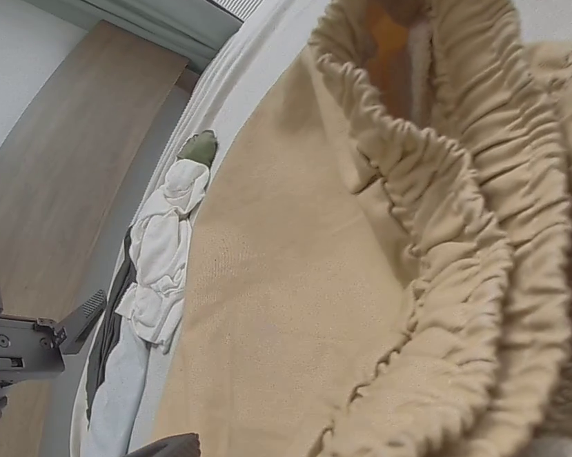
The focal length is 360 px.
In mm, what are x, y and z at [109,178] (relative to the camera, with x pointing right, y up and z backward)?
(-543, 157, -1078)

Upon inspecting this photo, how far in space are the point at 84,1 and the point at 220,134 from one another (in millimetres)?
1138

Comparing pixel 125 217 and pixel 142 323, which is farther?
pixel 125 217

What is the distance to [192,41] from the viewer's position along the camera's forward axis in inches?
50.69

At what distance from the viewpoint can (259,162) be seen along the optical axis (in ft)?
0.61

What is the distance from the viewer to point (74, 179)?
40.42 inches

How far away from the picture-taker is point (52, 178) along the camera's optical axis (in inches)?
39.16

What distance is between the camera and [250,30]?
0.84 meters

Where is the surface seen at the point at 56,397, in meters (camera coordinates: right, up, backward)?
(-0.619, -0.417, -0.824)

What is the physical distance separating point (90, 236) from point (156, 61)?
28.17 inches

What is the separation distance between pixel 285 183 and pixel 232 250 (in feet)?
0.15

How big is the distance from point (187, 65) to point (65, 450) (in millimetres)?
1355

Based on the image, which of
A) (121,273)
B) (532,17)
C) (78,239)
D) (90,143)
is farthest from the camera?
(90,143)

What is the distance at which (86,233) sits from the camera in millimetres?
993

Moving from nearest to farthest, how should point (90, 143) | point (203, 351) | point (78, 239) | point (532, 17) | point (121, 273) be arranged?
1. point (532, 17)
2. point (203, 351)
3. point (121, 273)
4. point (78, 239)
5. point (90, 143)

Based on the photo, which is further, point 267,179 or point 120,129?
point 120,129

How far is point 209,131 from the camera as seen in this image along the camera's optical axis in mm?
529

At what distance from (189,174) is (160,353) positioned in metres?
0.23

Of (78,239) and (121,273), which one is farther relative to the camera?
(78,239)

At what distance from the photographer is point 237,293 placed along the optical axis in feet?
0.56

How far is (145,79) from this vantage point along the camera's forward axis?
1.26 metres

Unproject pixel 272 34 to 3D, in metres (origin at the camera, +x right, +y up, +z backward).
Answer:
(-0.031, 0.309, -0.547)

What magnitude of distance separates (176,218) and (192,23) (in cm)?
108.7
